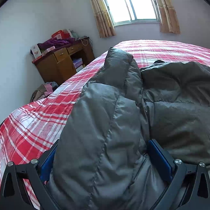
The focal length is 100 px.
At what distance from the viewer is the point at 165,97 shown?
11.7 cm

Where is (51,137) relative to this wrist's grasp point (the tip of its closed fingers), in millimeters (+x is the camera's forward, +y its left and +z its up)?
(28, 98, -14)

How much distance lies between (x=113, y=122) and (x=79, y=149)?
0.117 ft

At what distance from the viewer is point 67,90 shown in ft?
0.954

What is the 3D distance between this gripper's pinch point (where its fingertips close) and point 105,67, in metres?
0.094

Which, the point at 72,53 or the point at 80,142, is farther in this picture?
the point at 72,53

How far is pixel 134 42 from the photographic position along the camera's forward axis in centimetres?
84.0

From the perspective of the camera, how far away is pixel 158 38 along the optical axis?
4.466 ft

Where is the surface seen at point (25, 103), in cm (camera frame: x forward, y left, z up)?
(124.2, 127.5, 5.0)

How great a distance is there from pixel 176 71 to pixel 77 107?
145 millimetres

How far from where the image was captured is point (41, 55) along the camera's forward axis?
111.5 cm

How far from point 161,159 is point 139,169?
0.021 m

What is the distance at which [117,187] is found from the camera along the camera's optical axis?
0.057 m

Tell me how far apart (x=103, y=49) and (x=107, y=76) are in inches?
84.70

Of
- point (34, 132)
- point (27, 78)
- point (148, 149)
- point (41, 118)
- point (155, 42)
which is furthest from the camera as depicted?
point (27, 78)

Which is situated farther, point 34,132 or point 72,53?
point 72,53

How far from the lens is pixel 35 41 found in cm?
120.6

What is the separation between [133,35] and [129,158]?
2.083 m

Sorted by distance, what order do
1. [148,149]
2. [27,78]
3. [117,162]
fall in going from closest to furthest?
[117,162] → [148,149] → [27,78]

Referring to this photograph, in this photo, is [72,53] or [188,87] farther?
[72,53]

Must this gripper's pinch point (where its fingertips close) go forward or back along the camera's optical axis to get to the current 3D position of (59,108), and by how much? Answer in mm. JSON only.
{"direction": "forward", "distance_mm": 95}

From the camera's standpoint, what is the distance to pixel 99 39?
1792 millimetres

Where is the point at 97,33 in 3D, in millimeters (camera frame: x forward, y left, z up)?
(1700, 160, 1510)

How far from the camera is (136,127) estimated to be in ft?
0.292

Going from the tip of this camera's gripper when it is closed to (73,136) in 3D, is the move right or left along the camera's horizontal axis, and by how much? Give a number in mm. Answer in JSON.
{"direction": "left", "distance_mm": 25}

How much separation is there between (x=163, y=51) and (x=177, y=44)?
0.416 metres

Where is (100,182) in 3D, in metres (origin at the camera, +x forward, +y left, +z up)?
(0.058, 0.003, -0.058)
